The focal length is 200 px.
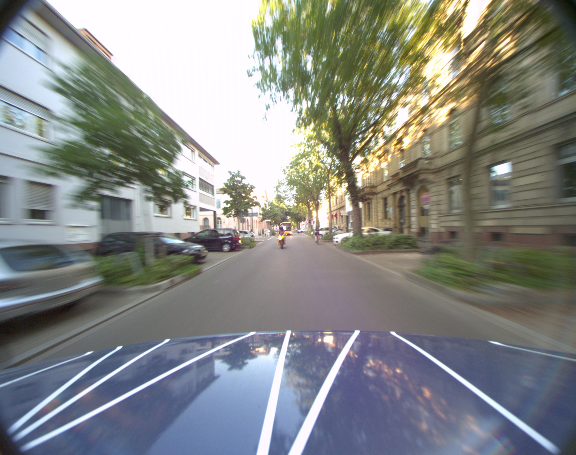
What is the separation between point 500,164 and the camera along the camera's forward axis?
364 inches

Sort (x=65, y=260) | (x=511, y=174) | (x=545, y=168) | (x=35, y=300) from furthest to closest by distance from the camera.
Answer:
(x=511, y=174)
(x=545, y=168)
(x=65, y=260)
(x=35, y=300)

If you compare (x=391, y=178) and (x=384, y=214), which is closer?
(x=391, y=178)

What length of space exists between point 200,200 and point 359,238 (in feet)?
60.7

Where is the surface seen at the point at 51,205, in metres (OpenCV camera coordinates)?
(-10.25, -1.06, 8.72)

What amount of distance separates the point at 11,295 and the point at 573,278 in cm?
980

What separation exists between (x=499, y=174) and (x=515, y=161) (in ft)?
7.16

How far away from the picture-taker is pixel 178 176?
6.61 metres

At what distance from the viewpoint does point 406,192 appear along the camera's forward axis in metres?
16.4

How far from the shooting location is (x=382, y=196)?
69.7ft

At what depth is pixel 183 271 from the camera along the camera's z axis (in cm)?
681

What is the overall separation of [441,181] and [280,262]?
11.6 meters

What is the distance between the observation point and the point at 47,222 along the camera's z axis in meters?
10.2

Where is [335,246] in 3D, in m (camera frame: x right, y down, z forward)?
(3.66, 1.30, 15.89)

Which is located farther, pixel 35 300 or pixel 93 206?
pixel 93 206

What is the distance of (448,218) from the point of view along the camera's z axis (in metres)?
12.3

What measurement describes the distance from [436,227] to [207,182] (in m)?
23.7

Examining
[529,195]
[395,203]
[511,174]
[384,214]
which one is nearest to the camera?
[529,195]

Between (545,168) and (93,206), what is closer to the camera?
(93,206)

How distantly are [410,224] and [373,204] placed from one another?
24.1ft

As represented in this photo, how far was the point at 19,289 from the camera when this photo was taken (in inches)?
116

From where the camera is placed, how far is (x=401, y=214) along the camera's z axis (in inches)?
722

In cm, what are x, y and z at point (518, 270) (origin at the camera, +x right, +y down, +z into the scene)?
(505, 89, 445)
